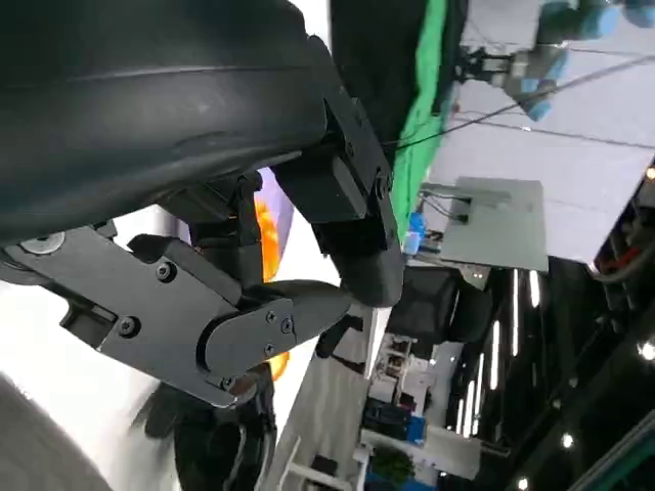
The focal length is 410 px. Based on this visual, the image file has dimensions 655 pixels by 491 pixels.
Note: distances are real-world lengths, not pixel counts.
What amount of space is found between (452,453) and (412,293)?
4598mm

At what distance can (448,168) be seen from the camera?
95.35 inches

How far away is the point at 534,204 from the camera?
62.45 inches

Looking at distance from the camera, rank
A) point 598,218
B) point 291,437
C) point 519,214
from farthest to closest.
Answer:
1. point 291,437
2. point 598,218
3. point 519,214

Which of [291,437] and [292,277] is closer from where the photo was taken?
[292,277]

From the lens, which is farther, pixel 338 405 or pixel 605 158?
pixel 338 405

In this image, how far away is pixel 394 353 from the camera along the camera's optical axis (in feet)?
20.712

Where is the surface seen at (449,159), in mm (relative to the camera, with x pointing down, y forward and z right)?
(-524, 2385, 691)

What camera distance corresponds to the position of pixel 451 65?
1.265 metres

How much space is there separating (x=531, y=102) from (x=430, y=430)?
218.60 inches

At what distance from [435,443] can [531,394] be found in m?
1.553

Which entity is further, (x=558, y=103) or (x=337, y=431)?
(x=337, y=431)

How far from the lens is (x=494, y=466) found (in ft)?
18.093

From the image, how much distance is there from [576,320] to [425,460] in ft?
9.612

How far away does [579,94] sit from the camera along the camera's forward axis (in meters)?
1.959

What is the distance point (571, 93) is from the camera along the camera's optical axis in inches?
77.54

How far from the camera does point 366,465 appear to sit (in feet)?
18.084

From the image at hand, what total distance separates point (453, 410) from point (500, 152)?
5.048m

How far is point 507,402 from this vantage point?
18.328 feet

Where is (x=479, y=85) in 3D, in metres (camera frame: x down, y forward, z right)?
(-0.843, 2.079, 0.760)

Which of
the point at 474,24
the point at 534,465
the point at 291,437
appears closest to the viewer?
the point at 474,24

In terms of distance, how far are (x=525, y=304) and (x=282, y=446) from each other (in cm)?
409.0

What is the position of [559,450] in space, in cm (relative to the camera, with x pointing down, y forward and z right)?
(222.4, 433.1, 246.1)
